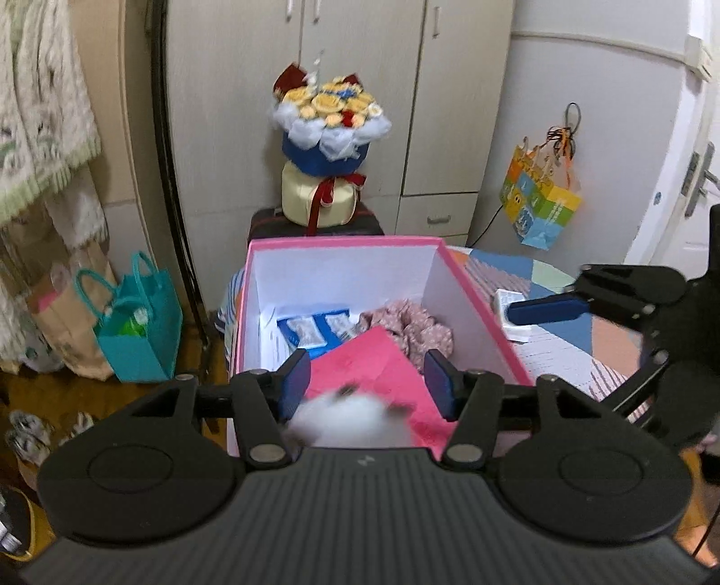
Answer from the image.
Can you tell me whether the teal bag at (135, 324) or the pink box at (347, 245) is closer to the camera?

the pink box

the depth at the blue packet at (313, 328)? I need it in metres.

0.345 m

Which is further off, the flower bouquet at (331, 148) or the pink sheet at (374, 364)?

the flower bouquet

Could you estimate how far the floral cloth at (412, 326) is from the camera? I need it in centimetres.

34.0 cm

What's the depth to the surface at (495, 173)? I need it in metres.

1.144 m

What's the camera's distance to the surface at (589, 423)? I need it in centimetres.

6.0 cm

